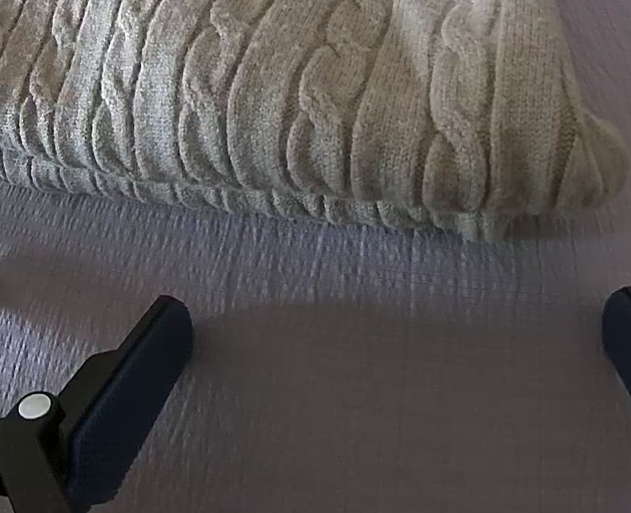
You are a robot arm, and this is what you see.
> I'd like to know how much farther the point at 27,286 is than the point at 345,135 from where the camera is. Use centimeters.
4.6
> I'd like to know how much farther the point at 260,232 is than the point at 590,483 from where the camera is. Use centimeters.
4.1
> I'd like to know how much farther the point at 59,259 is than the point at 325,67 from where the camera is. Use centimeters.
4.6
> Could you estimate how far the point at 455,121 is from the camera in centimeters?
8.8
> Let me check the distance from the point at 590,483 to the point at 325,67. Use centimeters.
11.2
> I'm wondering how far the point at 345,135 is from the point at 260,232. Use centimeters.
5.1
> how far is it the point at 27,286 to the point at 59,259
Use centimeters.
1.5
